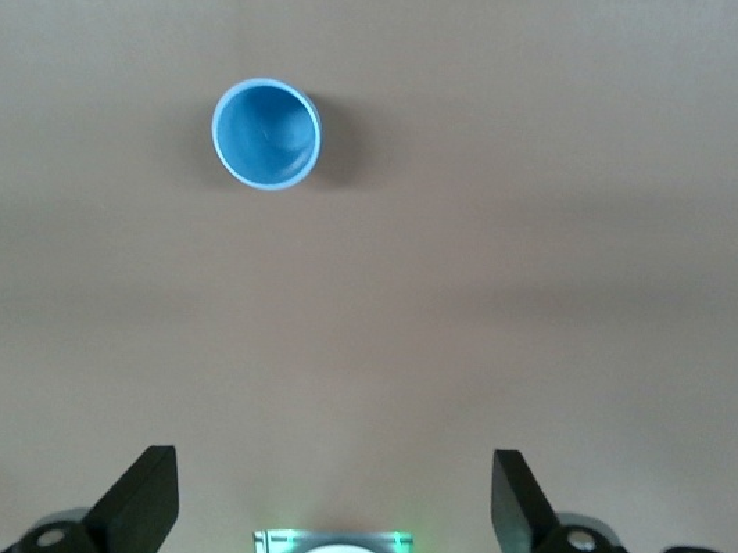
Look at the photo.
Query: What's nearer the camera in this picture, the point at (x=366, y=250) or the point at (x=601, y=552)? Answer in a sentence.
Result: Out of the point at (x=366, y=250) and the point at (x=601, y=552), closest to the camera is the point at (x=601, y=552).
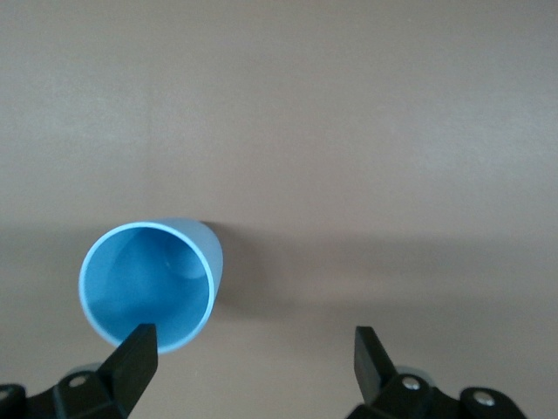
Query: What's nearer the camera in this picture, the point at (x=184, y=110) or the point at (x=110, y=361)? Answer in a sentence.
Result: Out of the point at (x=184, y=110) and the point at (x=110, y=361), closest to the camera is the point at (x=110, y=361).
